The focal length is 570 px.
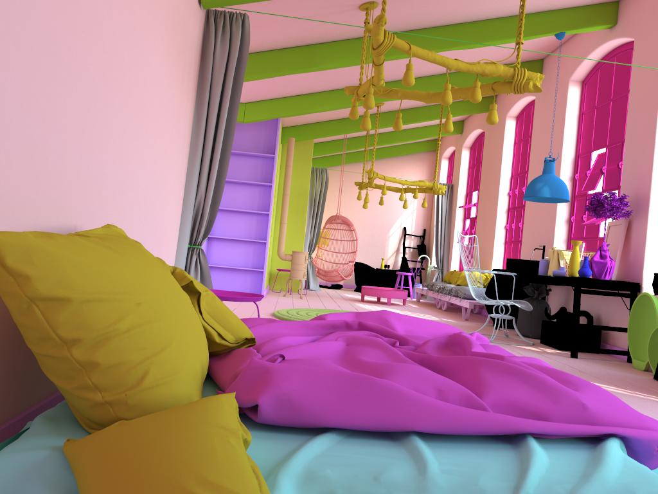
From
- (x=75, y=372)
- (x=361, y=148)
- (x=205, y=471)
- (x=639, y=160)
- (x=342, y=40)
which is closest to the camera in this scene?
(x=205, y=471)

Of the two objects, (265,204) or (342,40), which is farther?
(265,204)

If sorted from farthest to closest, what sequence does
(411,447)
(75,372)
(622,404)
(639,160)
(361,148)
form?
(361,148) > (639,160) > (622,404) > (411,447) > (75,372)

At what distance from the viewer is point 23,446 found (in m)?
1.51

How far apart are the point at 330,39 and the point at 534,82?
2667mm

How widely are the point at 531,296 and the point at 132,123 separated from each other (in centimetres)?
650

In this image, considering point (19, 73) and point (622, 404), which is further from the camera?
point (622, 404)

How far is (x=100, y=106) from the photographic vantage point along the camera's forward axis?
255 cm

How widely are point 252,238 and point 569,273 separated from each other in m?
5.18

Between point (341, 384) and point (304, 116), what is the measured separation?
8661mm

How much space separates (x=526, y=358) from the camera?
2541mm

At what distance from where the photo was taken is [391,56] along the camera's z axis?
6576 mm

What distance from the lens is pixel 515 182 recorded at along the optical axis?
10024 mm

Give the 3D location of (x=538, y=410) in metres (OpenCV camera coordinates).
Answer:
(0.71, 0.53, 1.94)

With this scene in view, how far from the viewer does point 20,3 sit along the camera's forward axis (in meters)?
1.77

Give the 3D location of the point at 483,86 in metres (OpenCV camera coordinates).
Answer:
(1.35, -1.46, 4.97)

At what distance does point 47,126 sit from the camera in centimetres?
204

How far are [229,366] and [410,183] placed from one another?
8349 mm

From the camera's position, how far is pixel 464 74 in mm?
8694

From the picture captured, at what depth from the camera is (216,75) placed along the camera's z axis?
4.72 m

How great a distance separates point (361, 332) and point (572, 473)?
124cm

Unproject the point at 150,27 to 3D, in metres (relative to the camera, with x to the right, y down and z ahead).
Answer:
(-1.01, -1.27, 3.21)

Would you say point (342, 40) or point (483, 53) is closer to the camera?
point (342, 40)
